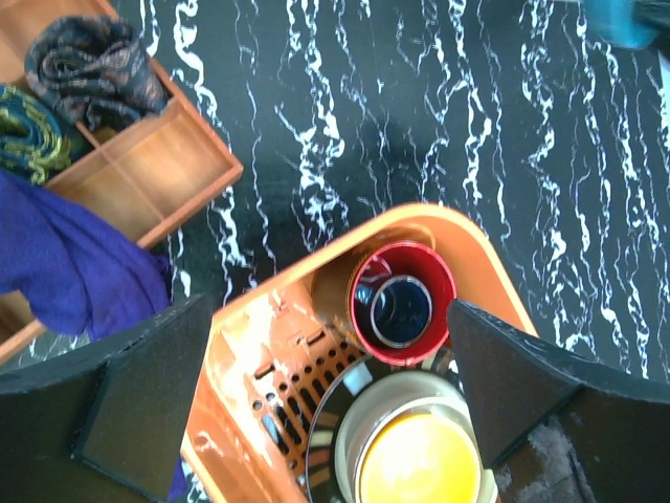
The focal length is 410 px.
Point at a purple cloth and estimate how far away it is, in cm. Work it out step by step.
Pixel: (85, 278)
Edges: (33, 312), (98, 218)
Size in pixels = √((98 − 33)² + (312 − 218)²) = 114 px
True size ≈ 9.0 cm
Distance from the camera = focal length × true size ÷ size in pixels = 410 × 9.0 ÷ 114 = 32.4 cm
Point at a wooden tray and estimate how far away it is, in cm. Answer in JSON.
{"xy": [148, 175], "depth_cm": 41.0}
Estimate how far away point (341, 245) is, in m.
0.295
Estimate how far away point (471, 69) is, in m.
0.541
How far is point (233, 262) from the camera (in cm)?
43.7
